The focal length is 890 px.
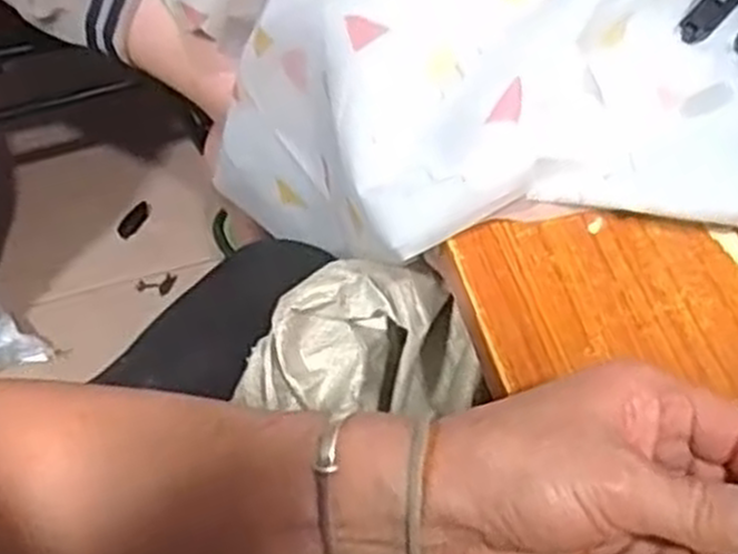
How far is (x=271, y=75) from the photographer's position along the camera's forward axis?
59.7 centimetres

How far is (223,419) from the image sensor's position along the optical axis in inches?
13.04

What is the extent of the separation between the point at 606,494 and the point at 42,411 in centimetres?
20.2

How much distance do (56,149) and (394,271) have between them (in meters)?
0.811

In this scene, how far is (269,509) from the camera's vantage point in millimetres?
315

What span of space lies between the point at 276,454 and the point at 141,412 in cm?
5.8

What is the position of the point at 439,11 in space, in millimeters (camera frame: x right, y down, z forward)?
(41, -153, 506)

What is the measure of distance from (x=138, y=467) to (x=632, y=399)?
0.582ft

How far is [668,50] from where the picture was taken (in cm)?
51.2

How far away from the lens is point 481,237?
1.489 feet

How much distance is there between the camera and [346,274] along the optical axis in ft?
1.851

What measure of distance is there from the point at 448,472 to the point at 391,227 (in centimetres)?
18.3

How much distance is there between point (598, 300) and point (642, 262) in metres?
0.033

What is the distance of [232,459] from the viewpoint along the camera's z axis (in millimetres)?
315

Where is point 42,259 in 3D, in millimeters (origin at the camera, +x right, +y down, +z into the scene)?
(-402, -23, 1121)

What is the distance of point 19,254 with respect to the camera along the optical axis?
3.672ft

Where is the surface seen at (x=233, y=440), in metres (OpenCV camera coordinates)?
(-0.048, 0.058, 0.322)

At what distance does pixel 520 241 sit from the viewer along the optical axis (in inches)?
17.85
